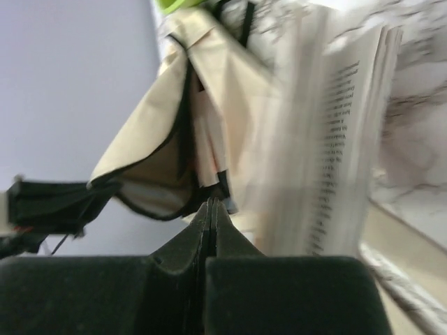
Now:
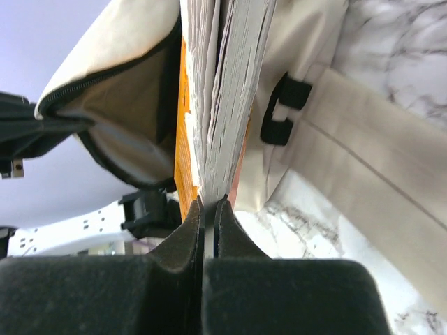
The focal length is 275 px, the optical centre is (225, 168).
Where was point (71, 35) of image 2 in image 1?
[91, 152]
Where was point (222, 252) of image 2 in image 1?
on the gripper
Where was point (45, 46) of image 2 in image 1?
[74, 165]
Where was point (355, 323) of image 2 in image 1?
on the gripper
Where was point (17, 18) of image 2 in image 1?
[54, 152]
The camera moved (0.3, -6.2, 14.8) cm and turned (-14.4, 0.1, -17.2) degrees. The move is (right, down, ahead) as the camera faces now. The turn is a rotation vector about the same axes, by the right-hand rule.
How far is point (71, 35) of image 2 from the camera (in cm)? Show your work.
Match in image 1: (91, 152)
Lens distortion: small
With the camera's turn undone = (91, 152) rotated by (14.4, -0.1, 17.2) degrees = (104, 38)
Parallax in x = 104 - 71 = 33 px
Pixels from centre = 104 - 225 = -121 px
Depth = (focal length · move right - pixels from centre · move ahead) / parallax = (275 · 0.3 - (-121) · 14.8) / 33 = (82.5 - (-1790.8)) / 33 = 1873.3 / 33 = 56.8 cm
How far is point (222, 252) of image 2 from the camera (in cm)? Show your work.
Match in image 1: it moves with the camera, so can't triangulate
Depth ≈ 7.8 cm
